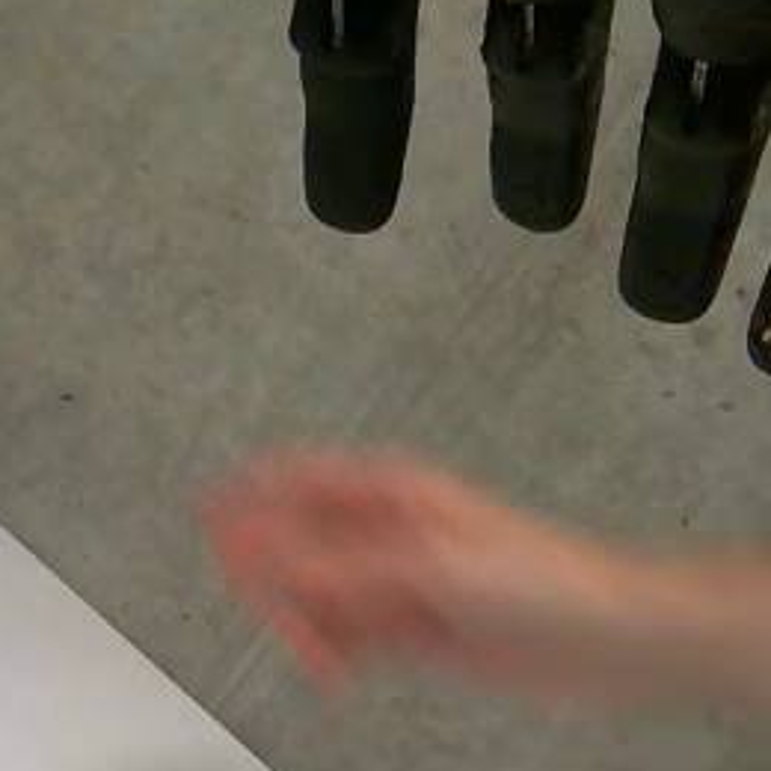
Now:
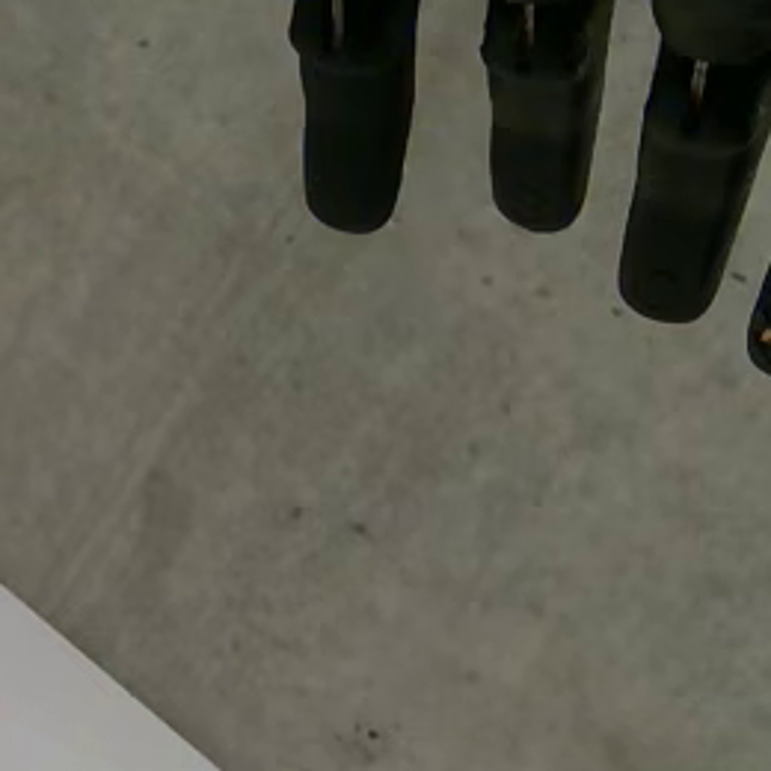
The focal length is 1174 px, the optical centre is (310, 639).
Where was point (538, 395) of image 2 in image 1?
[718, 508]
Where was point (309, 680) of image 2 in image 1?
out of view
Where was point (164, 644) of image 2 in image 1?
[330, 743]
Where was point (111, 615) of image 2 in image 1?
[277, 712]
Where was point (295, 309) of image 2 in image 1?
[471, 418]
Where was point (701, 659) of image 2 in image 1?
out of view
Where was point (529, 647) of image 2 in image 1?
[705, 761]
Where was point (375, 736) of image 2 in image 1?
out of view
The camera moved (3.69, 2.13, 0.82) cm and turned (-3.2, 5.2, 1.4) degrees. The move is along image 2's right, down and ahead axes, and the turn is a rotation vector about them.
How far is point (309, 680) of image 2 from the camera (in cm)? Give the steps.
In image 1: out of view, so can't triangulate
Depth ≈ 68.5 cm
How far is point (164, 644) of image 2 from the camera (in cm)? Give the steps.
In image 1: (330, 743)
Lens distortion: small
With the camera's turn undone = (330, 743) rotated by (3.2, -5.2, -1.4) degrees = (225, 678)
Disparity in x = 225 - 164 = 61 px
Pixels from centre = 225 - 310 = -85 px
Depth = (focal length * move right - pixels from centre * move ahead) / disparity = (1174 * 3.69 - (-85) * 0.82) / 61 = (4332.06 - (-69.7)) / 61 = 4401.76 / 61 = 72.2 cm
